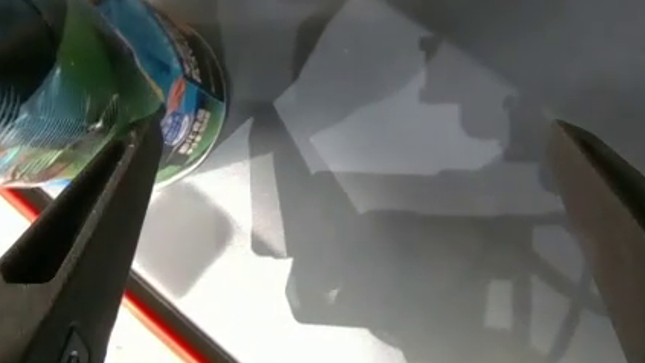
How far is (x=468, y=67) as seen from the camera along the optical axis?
187 millimetres

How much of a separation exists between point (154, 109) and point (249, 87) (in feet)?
0.218

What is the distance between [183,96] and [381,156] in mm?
76

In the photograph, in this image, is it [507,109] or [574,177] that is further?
[507,109]

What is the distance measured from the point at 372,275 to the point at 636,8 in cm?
14.0

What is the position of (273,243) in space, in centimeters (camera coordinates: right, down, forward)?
(-1.8, 2.3, 18.8)

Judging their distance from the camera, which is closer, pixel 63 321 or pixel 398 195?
pixel 63 321

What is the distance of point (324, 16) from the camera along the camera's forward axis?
0.195 m

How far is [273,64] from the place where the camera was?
0.195 m

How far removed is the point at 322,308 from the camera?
7.26 inches

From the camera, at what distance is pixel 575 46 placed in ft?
0.600

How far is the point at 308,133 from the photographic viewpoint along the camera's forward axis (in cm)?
19.1

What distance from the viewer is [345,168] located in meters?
0.188

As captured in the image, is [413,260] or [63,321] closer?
[63,321]

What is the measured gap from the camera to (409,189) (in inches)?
7.27

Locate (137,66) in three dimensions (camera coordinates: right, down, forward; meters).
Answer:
(-0.046, -0.029, 0.121)

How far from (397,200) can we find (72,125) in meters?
0.116
